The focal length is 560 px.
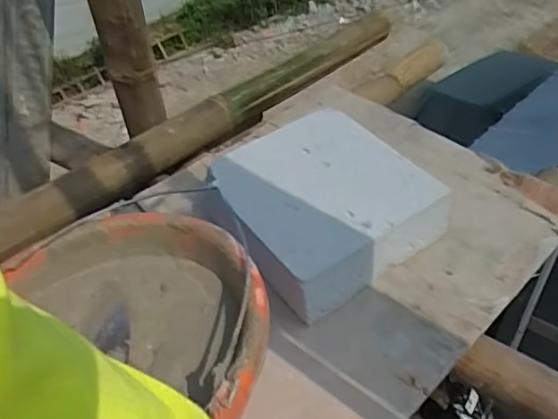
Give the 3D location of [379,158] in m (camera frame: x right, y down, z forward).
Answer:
(0.113, -0.057, 0.618)

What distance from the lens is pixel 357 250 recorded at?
0.539m

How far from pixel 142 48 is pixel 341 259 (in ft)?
1.489

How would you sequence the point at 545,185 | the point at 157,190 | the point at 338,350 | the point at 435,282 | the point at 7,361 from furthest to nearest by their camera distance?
the point at 157,190, the point at 545,185, the point at 435,282, the point at 338,350, the point at 7,361

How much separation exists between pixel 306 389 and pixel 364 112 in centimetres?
44.8

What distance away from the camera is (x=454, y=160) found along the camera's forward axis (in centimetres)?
69.8

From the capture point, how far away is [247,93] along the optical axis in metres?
0.911

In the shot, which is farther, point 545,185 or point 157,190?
point 157,190

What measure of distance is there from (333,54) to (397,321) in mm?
552

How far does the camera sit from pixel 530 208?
0.652 metres

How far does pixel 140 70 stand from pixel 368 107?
0.340m

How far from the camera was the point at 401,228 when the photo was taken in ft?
1.854

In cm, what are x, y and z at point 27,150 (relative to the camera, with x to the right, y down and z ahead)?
(-41.1, -9.6, 96.2)

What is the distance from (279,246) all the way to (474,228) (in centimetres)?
23.6

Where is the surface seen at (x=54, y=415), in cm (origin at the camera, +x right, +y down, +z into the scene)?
(-6.1, 5.6, 15.8)

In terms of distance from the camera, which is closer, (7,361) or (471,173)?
(7,361)

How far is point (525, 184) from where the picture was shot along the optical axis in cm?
67.3

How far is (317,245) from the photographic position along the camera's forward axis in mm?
551

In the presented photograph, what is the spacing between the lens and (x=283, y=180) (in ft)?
2.086

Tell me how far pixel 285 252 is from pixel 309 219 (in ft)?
0.155

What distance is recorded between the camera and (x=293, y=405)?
0.509 meters

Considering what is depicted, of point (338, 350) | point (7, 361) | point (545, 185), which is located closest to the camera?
point (7, 361)

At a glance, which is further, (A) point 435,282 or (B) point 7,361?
(A) point 435,282
